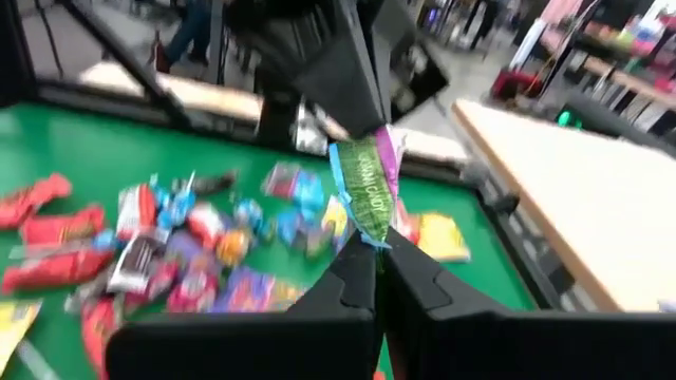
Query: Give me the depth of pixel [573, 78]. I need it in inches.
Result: 133.4 in
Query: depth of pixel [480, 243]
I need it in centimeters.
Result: 49.8 cm
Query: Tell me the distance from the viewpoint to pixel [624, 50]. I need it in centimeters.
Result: 295.1 cm
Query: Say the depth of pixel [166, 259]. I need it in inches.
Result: 12.6 in
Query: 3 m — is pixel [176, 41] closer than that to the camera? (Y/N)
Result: Y
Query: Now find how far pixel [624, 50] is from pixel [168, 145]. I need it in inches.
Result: 151.7 in
